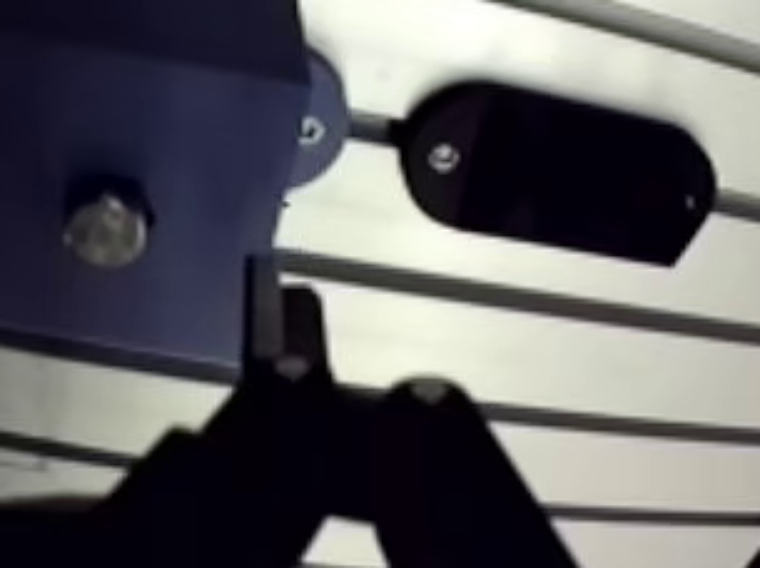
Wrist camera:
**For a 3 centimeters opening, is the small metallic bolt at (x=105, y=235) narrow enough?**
Yes.

